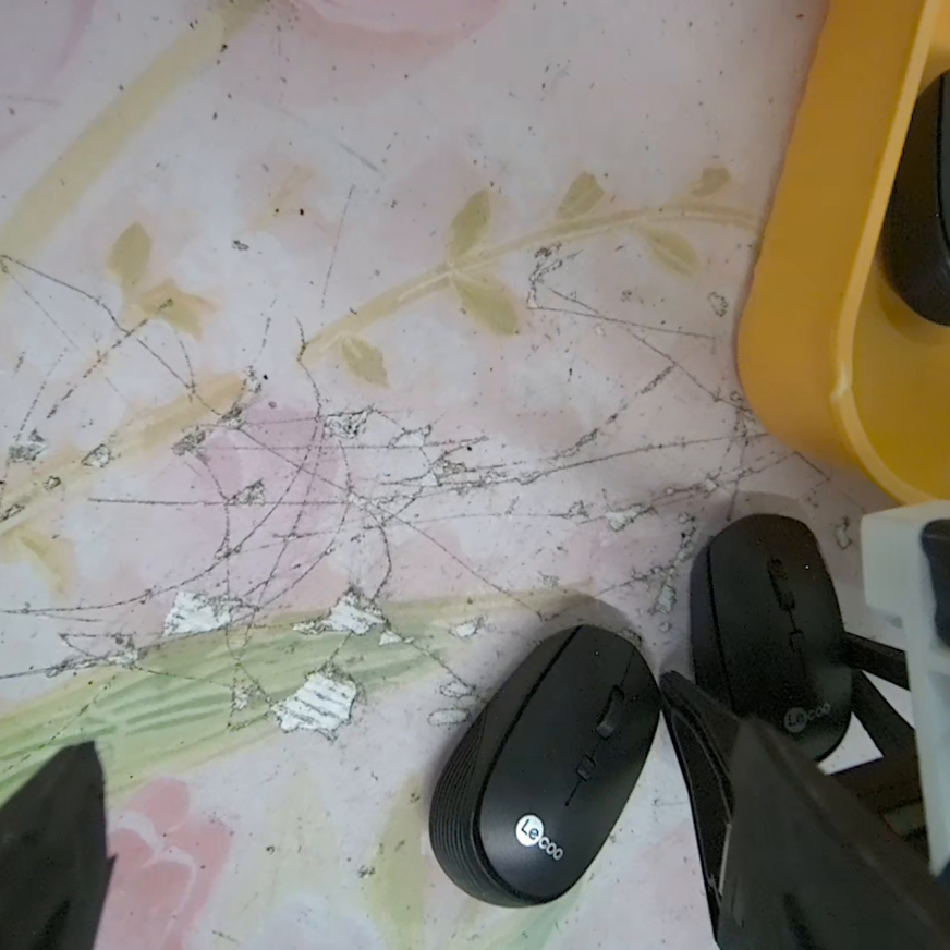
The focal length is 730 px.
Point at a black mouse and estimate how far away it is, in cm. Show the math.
Position in the image: (537, 780)
Edges: (471, 724), (622, 808)
Apparent size = √((622 − 471)² + (808 − 724)²) = 173 px
Physical size ≈ 5.9 cm
Depth = focal length × physical size ÷ apparent size = 730 × 5.9 ÷ 173 = 24.9 cm
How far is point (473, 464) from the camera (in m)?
0.266
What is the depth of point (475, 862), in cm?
24.1
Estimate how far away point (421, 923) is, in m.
0.266
